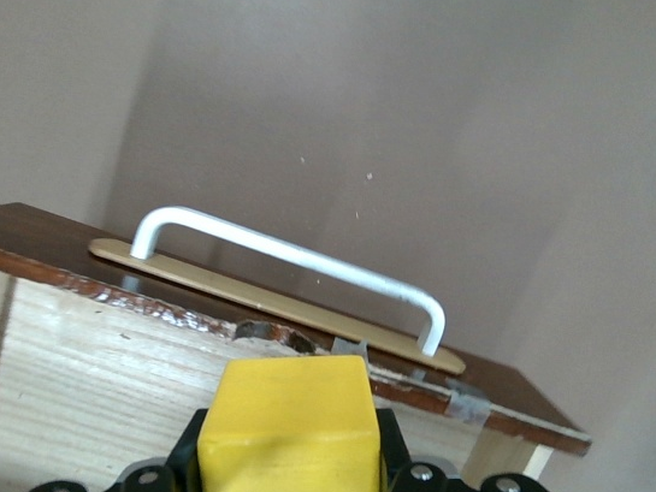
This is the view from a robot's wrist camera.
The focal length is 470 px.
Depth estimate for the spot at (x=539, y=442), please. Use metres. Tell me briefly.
0.225 m, roughly.
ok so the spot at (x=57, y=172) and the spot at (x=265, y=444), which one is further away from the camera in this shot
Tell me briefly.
That's the spot at (x=57, y=172).
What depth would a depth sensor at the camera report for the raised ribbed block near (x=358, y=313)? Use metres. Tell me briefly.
I can't tell, because I don't see any raised ribbed block.
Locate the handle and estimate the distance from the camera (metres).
(x=300, y=256), 0.237 m
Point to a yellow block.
(x=287, y=433)
